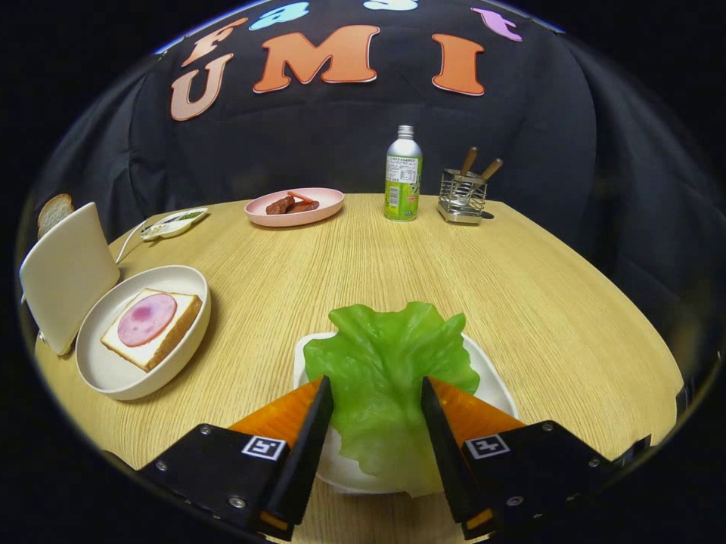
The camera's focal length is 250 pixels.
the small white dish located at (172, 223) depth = 473 mm
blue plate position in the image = not in the image
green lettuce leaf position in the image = (383, 369)
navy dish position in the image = no navy dish in this image
